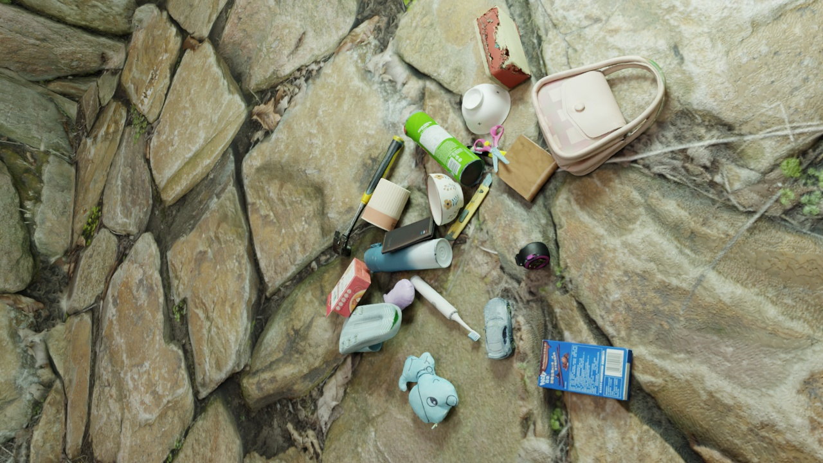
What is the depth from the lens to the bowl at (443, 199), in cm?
127.9
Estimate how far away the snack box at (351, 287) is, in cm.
139.5
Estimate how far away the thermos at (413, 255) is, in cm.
132.6
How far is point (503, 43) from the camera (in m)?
1.23
